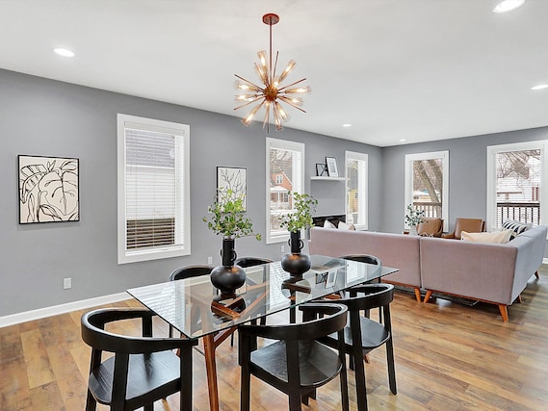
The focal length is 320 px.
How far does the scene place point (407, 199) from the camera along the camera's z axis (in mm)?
7882

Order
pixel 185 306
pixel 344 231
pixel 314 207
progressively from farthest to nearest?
1. pixel 314 207
2. pixel 344 231
3. pixel 185 306

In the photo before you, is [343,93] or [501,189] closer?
[343,93]

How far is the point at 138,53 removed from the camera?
279 centimetres

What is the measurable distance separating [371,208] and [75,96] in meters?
6.57

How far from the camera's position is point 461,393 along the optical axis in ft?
6.88

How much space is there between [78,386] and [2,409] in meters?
0.40

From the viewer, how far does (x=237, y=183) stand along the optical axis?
498 centimetres

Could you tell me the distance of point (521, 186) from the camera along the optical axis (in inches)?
248

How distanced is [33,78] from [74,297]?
240 centimetres

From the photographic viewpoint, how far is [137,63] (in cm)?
299

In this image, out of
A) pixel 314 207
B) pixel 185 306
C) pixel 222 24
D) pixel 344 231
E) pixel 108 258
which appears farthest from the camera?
pixel 314 207

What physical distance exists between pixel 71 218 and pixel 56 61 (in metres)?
1.61

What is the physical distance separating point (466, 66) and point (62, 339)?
4622mm

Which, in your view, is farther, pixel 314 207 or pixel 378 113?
pixel 314 207

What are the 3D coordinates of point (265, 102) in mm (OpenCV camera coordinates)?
(-73, -837, 2573)

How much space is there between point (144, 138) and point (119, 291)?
1.96m

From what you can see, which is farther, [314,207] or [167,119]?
[314,207]

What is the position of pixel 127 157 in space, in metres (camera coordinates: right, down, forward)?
(-1.84, -0.60, 3.92)

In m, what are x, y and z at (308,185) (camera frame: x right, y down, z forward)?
(0.68, -0.40, 6.27)

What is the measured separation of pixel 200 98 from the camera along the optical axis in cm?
409

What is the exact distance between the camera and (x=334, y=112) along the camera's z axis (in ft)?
15.9

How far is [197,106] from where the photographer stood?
4423 mm
